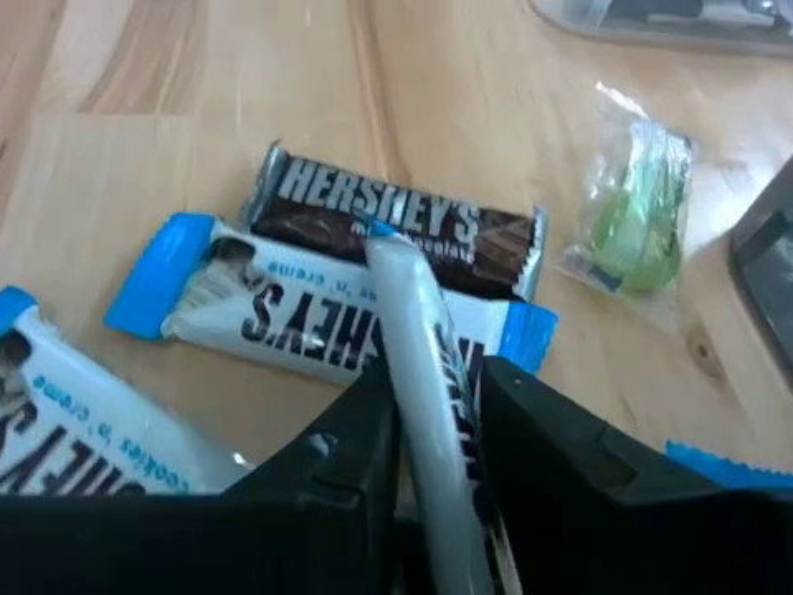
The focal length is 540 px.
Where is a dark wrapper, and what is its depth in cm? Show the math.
Position in the image: (478, 242)
Opposite edges: (254, 190), (540, 260)
Span in pixels = √((540 − 254)² + (260 − 190)²) = 294 px
Actual span ≈ 7.4 cm
Distance = focal length × actual span ÷ span in pixels = 540 × 7.4 ÷ 294 = 13.6 cm
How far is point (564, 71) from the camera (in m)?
0.195
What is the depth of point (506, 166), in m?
0.165
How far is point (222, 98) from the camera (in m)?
0.162
